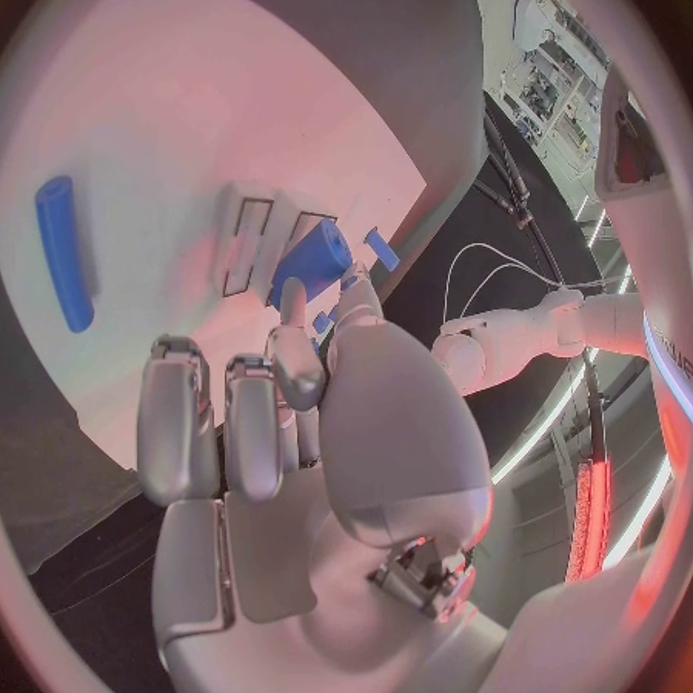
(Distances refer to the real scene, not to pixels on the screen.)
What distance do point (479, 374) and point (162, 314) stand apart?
0.396 metres

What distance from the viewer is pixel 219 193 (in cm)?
7.6

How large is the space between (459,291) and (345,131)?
2.114 feet

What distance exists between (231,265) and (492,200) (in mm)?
745

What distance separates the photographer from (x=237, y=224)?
88 mm

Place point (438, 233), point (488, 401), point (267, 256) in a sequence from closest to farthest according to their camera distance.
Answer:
point (267, 256) → point (438, 233) → point (488, 401)

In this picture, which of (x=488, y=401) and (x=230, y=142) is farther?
(x=488, y=401)

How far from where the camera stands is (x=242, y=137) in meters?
0.066

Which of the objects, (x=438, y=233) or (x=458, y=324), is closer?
(x=458, y=324)

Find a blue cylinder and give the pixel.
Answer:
(63, 251)

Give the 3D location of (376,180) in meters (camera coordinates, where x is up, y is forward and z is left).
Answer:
(0.120, 0.166, -0.029)

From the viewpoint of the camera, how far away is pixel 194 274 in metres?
0.096

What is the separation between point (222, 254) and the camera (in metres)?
0.098

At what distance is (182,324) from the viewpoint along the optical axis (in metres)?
0.110

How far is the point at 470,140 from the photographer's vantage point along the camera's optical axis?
259 mm

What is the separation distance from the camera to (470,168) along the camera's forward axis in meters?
0.373

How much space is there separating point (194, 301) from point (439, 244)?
68.9cm

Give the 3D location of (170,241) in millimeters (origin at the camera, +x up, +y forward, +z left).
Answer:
(40, 71, 82)
